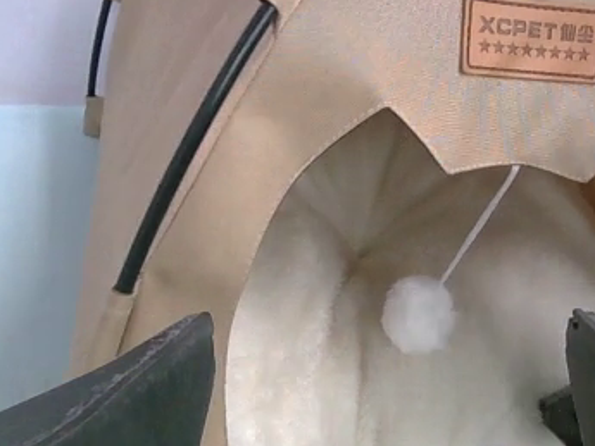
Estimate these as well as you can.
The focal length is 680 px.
Input: i need the depth for the spot at (333, 384)
In mm, please. Roughly is fine.
Output: 361
Input: When you look at this picture and think about how far things are from the camera, which would you say is nearer, the white pom-pom at (419, 315) or pixel (12, 374)?
Output: white pom-pom at (419, 315)
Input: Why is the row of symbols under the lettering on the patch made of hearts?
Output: They're stars, not hearts.
Input: From the camera, how far is pixel (168, 439) (mm)? Roughly is fine.
Output: 122
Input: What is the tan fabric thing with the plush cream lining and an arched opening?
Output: A pet house or tent
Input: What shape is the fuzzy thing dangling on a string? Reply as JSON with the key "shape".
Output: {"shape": "round"}
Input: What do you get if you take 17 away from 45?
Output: 28
Input: The brown label at (535, 38) is how far from the camera (mm)? Roughly is fine.
Output: 255
